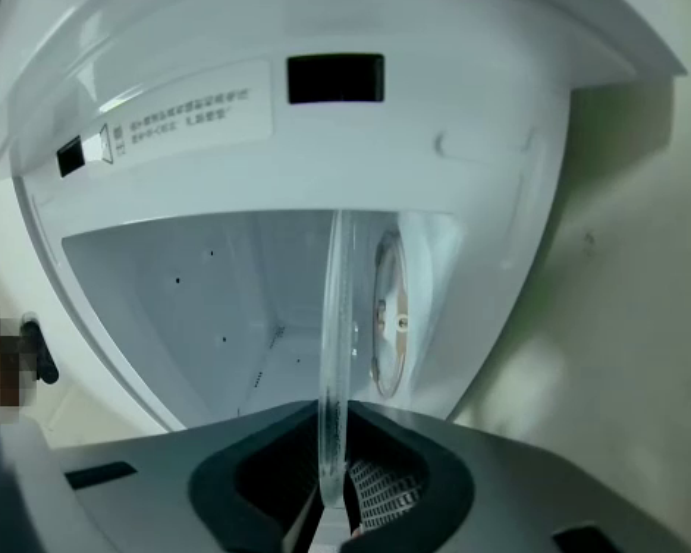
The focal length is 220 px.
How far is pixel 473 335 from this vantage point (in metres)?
0.075

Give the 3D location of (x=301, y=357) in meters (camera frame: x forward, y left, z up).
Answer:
(0.368, 0.077, -0.141)

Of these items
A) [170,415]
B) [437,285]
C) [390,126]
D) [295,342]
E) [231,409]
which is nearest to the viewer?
[390,126]

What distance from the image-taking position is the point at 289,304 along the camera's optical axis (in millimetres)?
385

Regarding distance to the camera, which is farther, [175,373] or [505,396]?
[175,373]

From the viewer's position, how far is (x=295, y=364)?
1.155 feet

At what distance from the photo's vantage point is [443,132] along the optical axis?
4.6 cm

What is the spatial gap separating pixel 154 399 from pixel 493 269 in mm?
226

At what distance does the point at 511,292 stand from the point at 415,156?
5.5 centimetres

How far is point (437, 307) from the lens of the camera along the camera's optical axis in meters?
0.073

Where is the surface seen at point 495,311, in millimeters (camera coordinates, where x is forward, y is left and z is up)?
(70, -53, -12)

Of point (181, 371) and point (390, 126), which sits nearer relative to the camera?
point (390, 126)

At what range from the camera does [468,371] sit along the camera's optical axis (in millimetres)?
86

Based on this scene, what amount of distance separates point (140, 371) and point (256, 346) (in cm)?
22.4

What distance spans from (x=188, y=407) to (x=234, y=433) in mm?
147

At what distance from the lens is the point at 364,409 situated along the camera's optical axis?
91mm

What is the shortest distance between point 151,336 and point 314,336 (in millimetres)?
297

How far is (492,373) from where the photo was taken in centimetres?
9.9

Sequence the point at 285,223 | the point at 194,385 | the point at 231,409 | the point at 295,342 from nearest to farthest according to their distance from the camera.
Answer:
the point at 194,385, the point at 231,409, the point at 285,223, the point at 295,342

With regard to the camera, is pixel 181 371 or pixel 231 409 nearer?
pixel 181 371

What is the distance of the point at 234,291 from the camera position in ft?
0.929

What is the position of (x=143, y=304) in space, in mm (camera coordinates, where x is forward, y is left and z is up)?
(120, 140, -17)

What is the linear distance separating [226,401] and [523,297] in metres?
0.298
